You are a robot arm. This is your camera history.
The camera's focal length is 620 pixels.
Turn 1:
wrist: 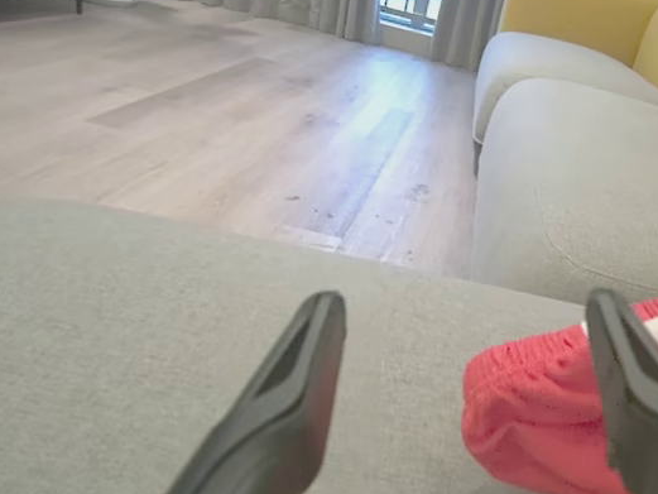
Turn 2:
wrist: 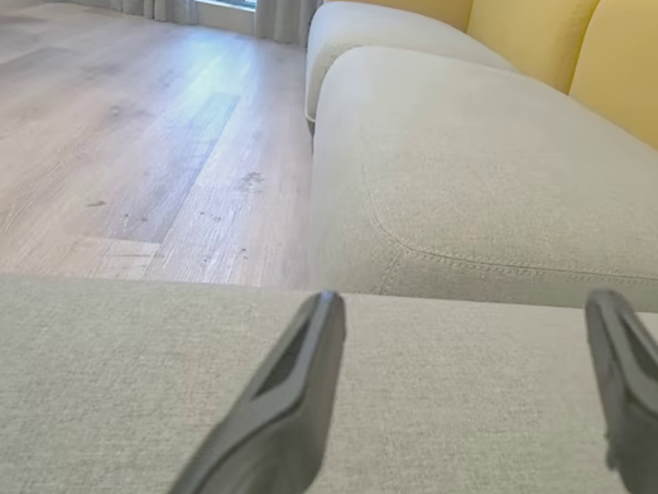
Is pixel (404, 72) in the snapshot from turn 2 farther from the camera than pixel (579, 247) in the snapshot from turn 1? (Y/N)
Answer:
Y
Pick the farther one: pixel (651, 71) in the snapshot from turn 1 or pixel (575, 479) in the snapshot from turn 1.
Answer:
pixel (651, 71) in the snapshot from turn 1
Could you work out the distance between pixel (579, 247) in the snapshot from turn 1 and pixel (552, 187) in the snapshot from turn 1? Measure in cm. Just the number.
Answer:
16.0
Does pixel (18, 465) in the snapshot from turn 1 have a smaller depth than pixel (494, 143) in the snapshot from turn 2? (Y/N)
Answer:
Y
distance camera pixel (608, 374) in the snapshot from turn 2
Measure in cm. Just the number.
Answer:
8.3
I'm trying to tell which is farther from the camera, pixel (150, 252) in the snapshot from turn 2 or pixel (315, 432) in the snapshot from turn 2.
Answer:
pixel (150, 252) in the snapshot from turn 2
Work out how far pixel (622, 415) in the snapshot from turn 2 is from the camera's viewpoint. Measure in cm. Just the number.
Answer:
7.5
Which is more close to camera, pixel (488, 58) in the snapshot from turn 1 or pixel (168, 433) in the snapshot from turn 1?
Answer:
pixel (168, 433) in the snapshot from turn 1
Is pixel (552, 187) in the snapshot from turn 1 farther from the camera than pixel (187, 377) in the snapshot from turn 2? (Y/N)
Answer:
Y
